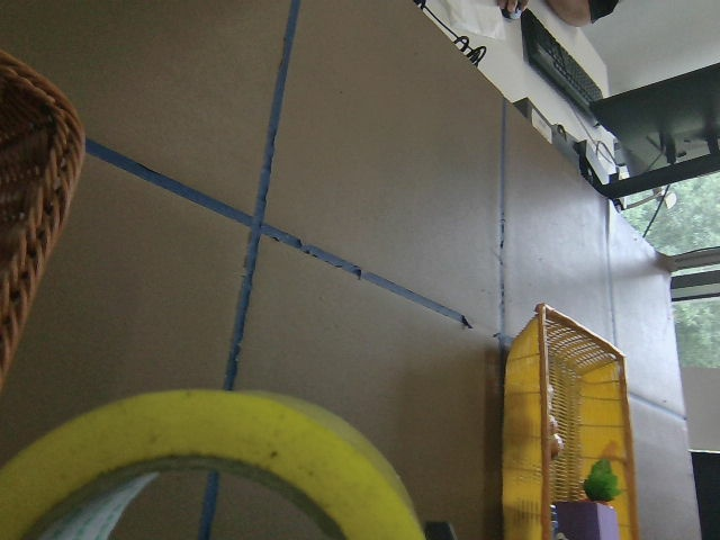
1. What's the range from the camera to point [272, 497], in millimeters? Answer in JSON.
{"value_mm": 413}
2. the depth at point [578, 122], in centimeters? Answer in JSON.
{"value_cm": 134.5}
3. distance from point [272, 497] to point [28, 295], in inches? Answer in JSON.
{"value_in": 9.7}
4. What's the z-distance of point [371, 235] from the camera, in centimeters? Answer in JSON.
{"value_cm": 55.1}
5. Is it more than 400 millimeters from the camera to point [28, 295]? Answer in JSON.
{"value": false}
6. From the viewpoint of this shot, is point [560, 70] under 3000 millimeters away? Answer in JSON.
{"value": true}
